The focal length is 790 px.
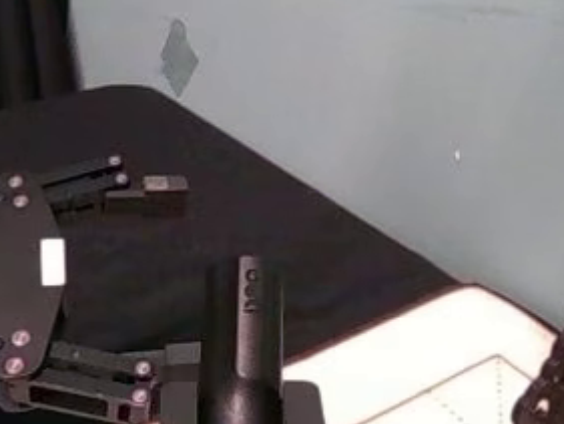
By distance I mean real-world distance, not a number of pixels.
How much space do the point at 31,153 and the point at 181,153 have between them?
12.5 cm

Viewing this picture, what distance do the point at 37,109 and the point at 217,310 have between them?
59.0 cm

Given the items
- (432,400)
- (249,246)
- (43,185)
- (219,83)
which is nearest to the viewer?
(43,185)

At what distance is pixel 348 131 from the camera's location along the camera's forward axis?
0.562 m

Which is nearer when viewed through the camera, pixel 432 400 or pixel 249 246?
pixel 432 400

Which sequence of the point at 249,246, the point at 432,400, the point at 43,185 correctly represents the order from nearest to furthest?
the point at 43,185
the point at 432,400
the point at 249,246

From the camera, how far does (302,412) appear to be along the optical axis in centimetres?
16.1

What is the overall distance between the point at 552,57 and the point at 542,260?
0.381 ft

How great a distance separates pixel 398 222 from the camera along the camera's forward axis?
1.795 ft

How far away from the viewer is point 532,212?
459 mm

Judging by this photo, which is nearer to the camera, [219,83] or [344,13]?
[344,13]

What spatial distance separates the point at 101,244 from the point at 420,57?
0.779 ft

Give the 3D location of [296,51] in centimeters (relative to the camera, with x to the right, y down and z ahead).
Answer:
(1.0, -11.9, 58.0)

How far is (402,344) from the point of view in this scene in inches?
17.57

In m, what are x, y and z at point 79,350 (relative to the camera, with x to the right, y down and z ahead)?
(-0.070, 0.048, 0.271)

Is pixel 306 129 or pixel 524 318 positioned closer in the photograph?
pixel 524 318

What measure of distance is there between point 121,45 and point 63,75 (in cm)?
12.5

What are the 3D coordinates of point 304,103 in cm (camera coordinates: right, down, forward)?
(1.6, -8.2, 59.3)

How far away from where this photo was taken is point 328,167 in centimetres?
58.9

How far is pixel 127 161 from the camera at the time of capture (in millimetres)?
622

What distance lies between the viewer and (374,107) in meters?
0.532

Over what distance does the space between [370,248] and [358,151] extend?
0.073 metres

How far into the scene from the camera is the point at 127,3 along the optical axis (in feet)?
2.511
